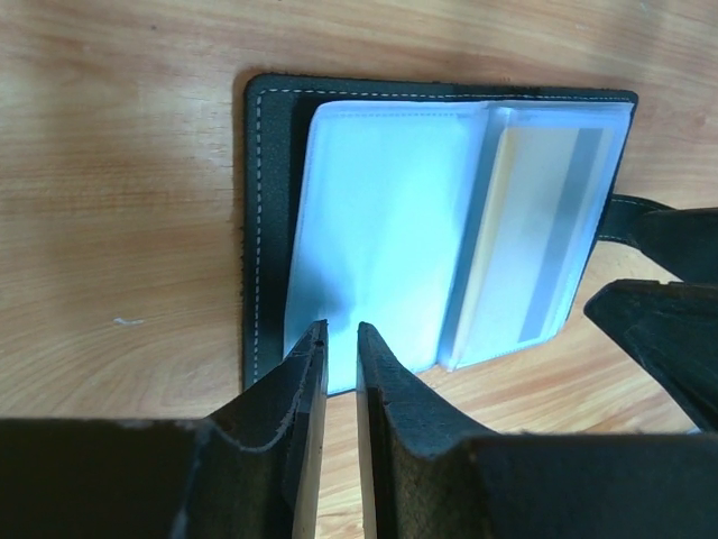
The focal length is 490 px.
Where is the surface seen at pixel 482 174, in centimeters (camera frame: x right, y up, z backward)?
(3.9, 3.0, -15.3)

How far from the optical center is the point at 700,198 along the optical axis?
26.0cm

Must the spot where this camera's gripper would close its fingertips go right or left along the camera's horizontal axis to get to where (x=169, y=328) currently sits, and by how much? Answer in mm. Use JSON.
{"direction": "left", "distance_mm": 45}

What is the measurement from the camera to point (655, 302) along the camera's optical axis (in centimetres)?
12.7

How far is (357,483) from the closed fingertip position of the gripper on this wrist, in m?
0.090

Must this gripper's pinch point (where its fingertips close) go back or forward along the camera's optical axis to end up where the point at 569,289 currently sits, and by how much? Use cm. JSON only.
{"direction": "forward", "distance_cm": 5.0}

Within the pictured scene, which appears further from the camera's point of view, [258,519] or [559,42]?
[559,42]

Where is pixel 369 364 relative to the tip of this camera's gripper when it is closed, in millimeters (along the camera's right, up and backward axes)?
(8, -2, 43)

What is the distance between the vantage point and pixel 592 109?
16.7 centimetres

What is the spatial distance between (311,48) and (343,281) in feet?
0.209

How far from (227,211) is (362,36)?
0.057 metres

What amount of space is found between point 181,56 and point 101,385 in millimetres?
85

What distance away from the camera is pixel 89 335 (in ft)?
0.386

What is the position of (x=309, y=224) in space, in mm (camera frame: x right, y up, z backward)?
(-14, 12, -131)

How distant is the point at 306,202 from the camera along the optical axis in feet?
0.421

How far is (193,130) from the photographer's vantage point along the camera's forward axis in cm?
11.1

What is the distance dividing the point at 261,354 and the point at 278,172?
5.5 cm

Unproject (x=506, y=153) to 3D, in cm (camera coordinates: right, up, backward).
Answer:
(4.6, 3.6, -15.2)

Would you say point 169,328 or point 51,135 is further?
point 169,328

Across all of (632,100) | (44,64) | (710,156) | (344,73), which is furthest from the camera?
(710,156)

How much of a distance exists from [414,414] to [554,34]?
0.138 metres

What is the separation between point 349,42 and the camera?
0.402 feet

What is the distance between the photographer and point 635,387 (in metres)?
0.329

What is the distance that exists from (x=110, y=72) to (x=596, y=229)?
178mm

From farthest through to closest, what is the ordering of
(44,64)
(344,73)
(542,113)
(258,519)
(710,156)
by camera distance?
(710,156) → (542,113) → (344,73) → (44,64) → (258,519)

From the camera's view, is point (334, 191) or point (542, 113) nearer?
point (334, 191)

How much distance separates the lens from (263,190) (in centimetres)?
12.1
